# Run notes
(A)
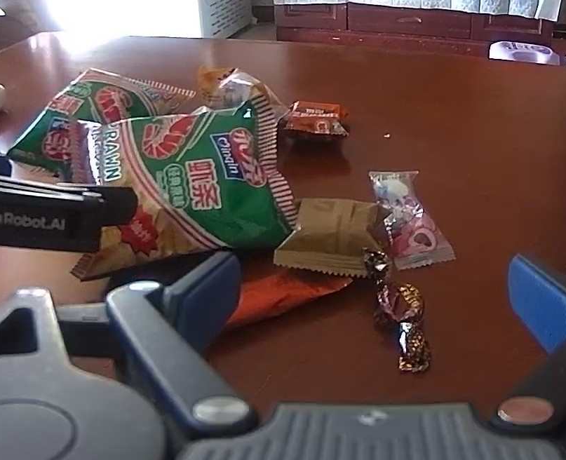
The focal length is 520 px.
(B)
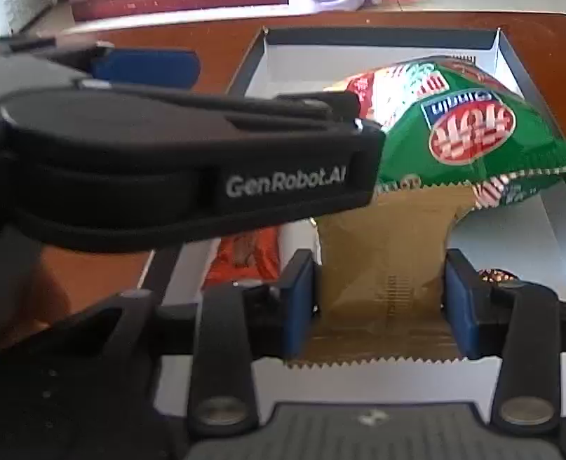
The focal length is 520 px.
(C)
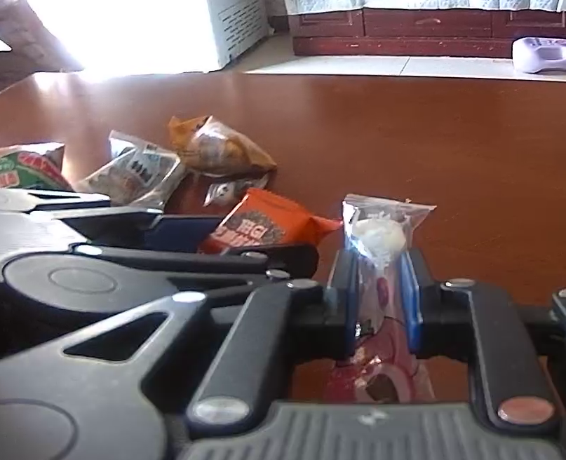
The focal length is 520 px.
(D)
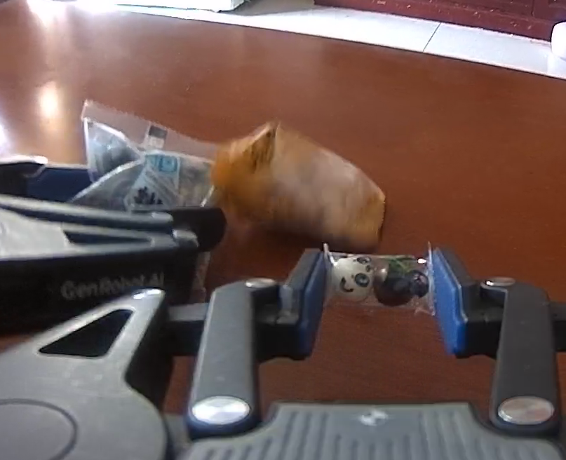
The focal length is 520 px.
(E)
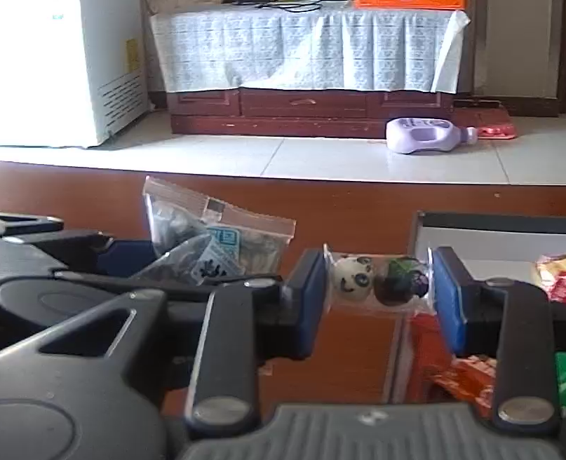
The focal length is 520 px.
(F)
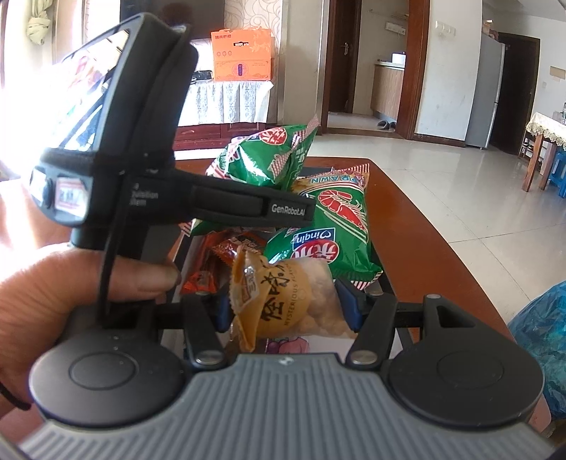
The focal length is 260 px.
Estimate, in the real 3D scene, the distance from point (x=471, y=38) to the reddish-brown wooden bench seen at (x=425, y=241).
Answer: 123.2 in.
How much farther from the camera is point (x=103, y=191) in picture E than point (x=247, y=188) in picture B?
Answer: 19.0 in.
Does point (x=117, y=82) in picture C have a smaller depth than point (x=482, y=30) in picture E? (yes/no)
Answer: Yes.
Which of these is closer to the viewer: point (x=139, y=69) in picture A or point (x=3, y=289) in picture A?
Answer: Point (x=3, y=289) in picture A.
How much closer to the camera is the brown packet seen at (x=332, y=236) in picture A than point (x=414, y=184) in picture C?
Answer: 3.5 in.
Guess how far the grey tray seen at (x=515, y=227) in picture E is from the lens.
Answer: 15.5 in.
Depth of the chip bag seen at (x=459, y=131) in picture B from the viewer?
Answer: 7.8 in.
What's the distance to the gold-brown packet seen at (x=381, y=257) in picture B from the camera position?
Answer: 4.6 in.
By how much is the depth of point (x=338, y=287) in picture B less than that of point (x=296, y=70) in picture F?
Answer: 73.8 in.
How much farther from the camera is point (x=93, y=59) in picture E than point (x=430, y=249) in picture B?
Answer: 72.4 in.
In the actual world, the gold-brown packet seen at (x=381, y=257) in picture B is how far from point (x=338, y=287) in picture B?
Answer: 0.5 in.
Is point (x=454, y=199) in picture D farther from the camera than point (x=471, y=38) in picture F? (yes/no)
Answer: No.
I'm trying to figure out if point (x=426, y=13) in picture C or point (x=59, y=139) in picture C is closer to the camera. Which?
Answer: Point (x=59, y=139) in picture C.
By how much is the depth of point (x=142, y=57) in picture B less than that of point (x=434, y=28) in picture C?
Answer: 64.9 in.
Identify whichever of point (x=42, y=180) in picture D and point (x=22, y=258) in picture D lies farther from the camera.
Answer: Point (x=42, y=180) in picture D.
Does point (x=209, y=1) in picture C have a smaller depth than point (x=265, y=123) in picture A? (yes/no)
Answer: No.
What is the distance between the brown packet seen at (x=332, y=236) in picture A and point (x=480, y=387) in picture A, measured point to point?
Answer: 4.6 in.
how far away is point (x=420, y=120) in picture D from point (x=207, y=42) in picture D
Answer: 9.1 in.
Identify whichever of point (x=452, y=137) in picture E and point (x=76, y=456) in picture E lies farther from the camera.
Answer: Point (x=452, y=137) in picture E.
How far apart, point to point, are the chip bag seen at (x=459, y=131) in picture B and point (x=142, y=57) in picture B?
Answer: 5.4 in.
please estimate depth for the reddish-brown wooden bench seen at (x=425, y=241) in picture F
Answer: 12.1 in.
